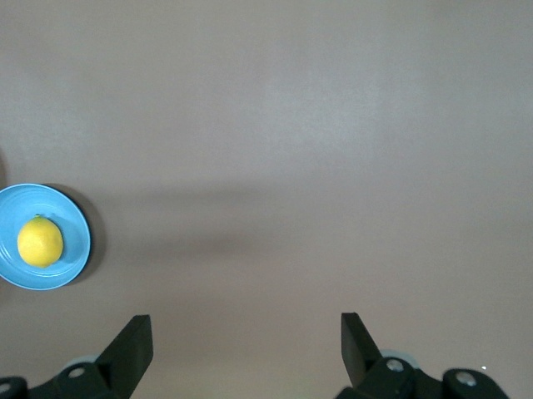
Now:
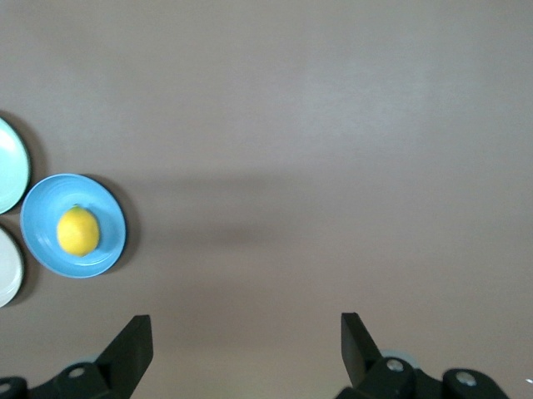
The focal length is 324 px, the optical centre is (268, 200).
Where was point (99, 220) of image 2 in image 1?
[62, 230]
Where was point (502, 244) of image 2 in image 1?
[454, 240]
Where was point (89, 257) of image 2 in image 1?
[52, 268]
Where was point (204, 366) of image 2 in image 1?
[174, 374]
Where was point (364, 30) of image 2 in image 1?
[319, 42]
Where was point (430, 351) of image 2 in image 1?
[394, 345]
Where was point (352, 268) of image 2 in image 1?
[317, 268]
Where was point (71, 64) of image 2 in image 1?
[31, 73]
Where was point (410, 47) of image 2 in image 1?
[363, 58]
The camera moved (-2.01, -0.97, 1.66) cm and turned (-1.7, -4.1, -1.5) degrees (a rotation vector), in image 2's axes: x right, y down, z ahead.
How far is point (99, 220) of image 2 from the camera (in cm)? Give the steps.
Match in image 1: (62, 230)
Lens distortion: small
Corrected for the turn = (62, 230) rotated by (1.7, 4.1, 1.5) degrees = (93, 214)
Disparity in x = 93 - 99 = -6 px, too small to triangulate
Depth by eye: about 59.0 cm
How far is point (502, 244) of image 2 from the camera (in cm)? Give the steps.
Match in image 1: (454, 240)
Lens distortion: small
Corrected for the turn = (454, 240) rotated by (1.7, 4.1, 1.5) degrees = (484, 237)
Disparity in x = 484 - 502 = -18 px
Pixels from centre = 484 - 268 = 216 px
Depth = (focal length * move right - pixels from centre * move ahead) / disparity = (324 * (-2.01) - 216 * 1.66) / (-18) = (-651.24 - 358.56) / (-18) = -1009.8 / (-18) = 56.1 cm
